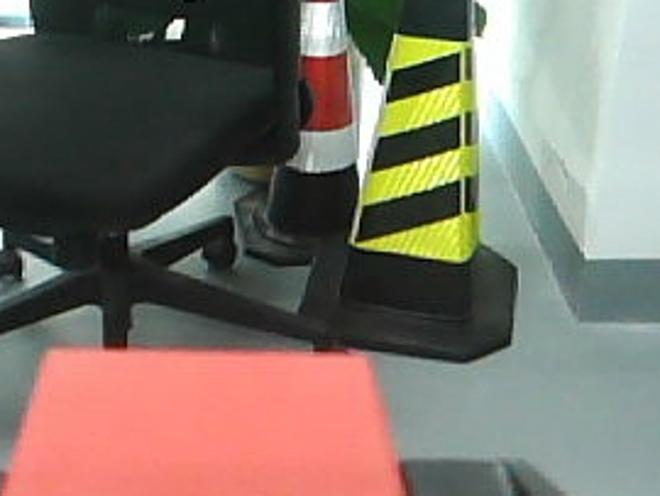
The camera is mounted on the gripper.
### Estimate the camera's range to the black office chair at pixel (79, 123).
Somewhere near 4.8 ft.

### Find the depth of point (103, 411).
Estimated at 0.3 ft.

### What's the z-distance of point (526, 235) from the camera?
The camera is 7.1 ft from point (526, 235).

